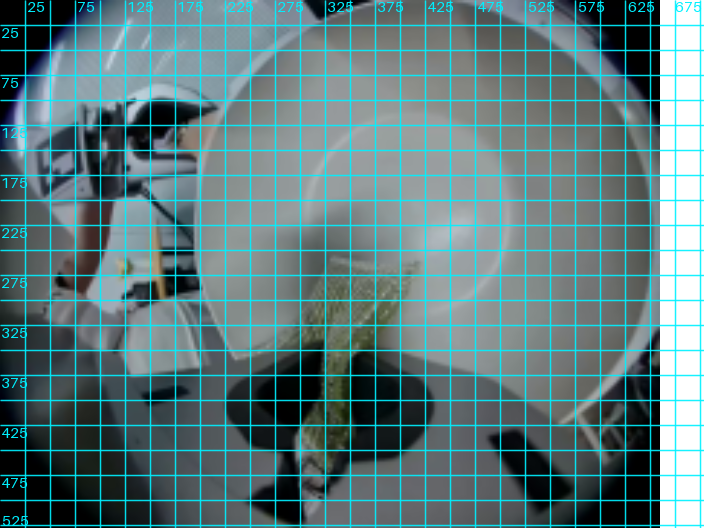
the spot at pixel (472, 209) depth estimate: 9.1 centimetres.
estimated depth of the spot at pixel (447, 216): 10.2 centimetres.
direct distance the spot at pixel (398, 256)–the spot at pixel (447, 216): 5.0 centimetres.
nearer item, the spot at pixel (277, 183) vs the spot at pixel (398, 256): The spot at pixel (398, 256).
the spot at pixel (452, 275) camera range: 10.4 centimetres.
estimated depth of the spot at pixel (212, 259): 11.3 centimetres.
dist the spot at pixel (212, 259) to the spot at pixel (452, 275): 19.6 centimetres.
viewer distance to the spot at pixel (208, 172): 10.2 centimetres.
